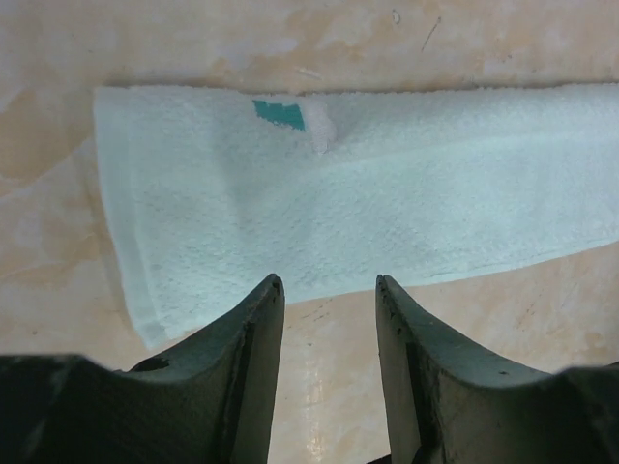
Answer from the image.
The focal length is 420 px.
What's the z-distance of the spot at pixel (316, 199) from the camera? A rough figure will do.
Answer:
About 211 millimetres
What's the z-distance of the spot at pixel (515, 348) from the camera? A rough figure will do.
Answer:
About 326 millimetres
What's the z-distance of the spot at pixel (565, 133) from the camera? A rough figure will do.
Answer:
About 261 millimetres
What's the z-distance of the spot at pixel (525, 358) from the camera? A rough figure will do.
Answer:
About 335 millimetres
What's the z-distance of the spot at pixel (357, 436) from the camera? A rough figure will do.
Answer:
About 287 millimetres
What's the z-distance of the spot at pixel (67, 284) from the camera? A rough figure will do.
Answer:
About 181 millimetres
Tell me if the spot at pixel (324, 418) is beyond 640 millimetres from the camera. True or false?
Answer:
False
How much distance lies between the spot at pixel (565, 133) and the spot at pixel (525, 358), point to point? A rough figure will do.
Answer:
About 184 millimetres
